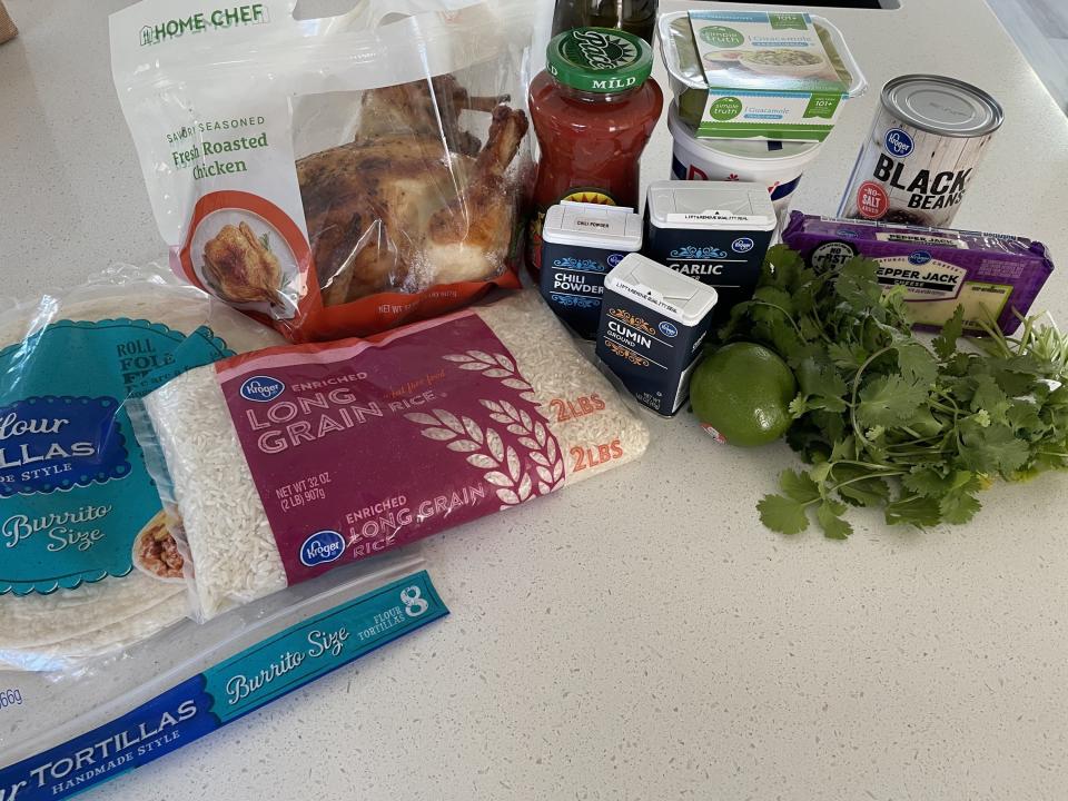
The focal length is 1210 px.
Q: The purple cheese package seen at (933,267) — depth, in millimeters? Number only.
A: 718
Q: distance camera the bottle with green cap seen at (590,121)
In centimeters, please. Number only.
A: 68.7
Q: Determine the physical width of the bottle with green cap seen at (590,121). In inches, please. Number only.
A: 2.8
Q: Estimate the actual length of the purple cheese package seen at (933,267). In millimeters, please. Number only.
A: 156
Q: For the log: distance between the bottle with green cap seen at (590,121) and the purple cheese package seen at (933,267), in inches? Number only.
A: 8.7
